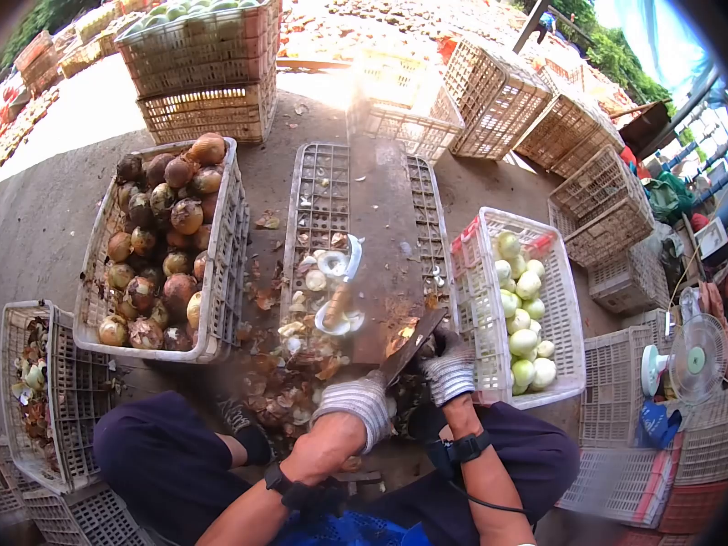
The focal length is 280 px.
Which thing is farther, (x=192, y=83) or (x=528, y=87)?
(x=528, y=87)

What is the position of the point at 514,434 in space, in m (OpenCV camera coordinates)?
(0.247, 0.254, 0.348)

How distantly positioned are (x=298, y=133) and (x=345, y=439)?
1.07 meters

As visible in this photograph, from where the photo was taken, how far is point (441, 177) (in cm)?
106.4

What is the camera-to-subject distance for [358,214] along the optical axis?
1.821ft

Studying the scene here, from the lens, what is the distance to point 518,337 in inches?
25.79

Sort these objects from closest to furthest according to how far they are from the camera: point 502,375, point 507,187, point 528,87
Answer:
point 502,375
point 528,87
point 507,187

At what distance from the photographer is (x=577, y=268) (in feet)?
3.75

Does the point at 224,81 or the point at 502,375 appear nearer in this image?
the point at 502,375

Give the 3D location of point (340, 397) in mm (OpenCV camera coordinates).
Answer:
(-27, 147, 309)

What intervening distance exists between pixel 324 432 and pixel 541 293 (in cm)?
83.4

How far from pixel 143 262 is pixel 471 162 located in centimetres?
129.6

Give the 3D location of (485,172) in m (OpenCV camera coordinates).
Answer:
(0.566, -0.468, 1.159)

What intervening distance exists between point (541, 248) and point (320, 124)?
0.97 meters

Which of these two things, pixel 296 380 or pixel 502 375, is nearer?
pixel 502 375

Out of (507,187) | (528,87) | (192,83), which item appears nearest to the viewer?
(192,83)

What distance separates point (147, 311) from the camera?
0.51m

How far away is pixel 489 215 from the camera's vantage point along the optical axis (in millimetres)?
690

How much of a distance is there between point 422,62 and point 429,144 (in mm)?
497

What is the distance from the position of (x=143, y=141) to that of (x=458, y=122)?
1.29 metres

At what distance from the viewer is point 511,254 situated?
0.73 m

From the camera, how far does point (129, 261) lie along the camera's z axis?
50.0cm

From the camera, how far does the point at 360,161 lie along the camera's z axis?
0.60m
